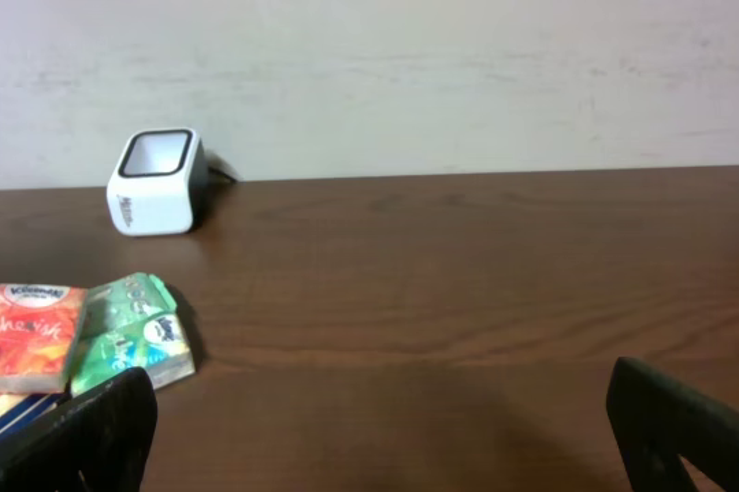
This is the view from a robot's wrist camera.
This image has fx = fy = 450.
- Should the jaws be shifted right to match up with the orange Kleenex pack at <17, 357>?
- nope
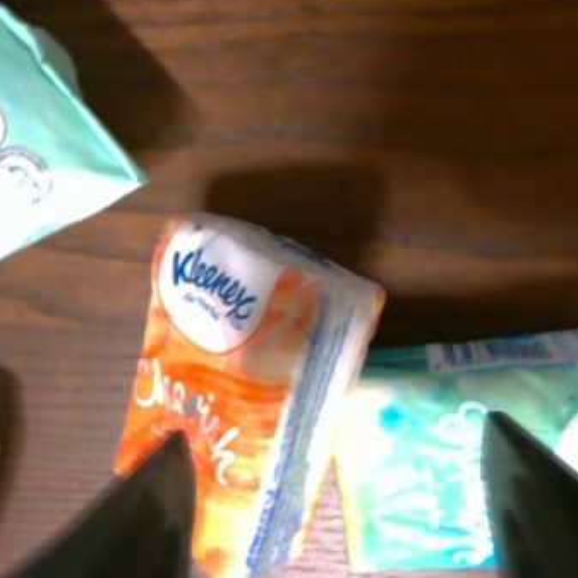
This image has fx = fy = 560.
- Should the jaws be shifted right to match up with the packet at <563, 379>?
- yep
